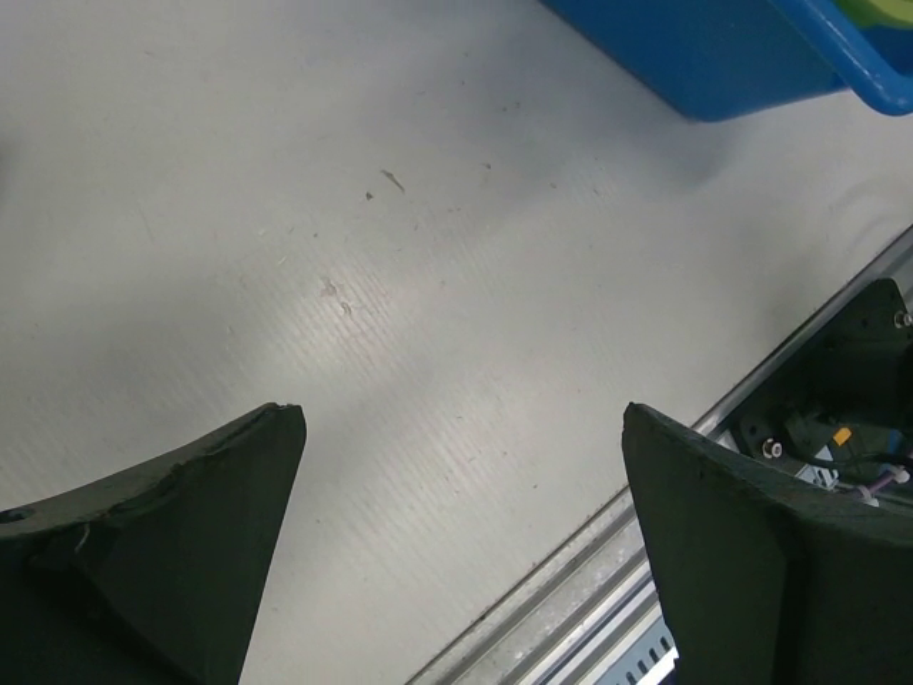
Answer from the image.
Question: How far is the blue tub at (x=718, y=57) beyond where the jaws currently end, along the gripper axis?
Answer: 0.228 metres.

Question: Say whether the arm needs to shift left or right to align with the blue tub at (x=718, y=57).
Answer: That's right.

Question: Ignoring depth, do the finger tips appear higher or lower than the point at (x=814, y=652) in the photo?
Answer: In the photo, the finger tips appear higher than the point at (x=814, y=652).

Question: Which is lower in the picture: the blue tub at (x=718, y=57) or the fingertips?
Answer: In the picture, the fingertips appear lower than the blue tub at (x=718, y=57).

